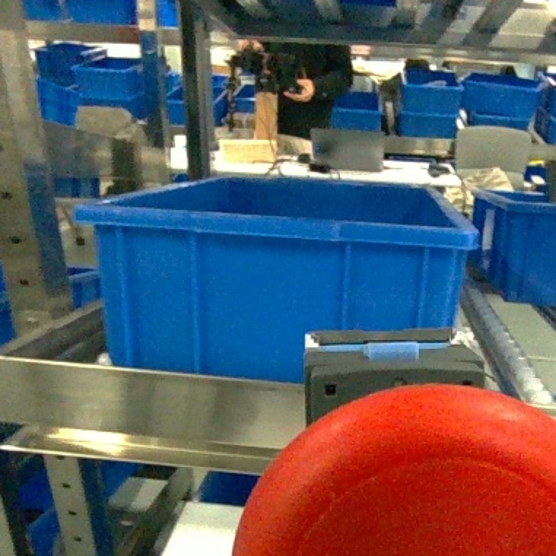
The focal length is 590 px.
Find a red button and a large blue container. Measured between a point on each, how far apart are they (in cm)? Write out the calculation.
Red button: pixel (437, 536), depth ≈ 6.5 cm
Large blue container: pixel (248, 266), depth ≈ 50.7 cm
Difference in the image plane ≈ 12.8 cm
Depth difference = 50.7 − 6.5 = 44.2 cm
Straight-line distance = √(difference in the image plane² + depth difference²) = √(12.8² + 44.2²) = 46.0 cm
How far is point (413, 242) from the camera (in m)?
0.479
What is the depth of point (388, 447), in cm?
6.5
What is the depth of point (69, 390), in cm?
55.5
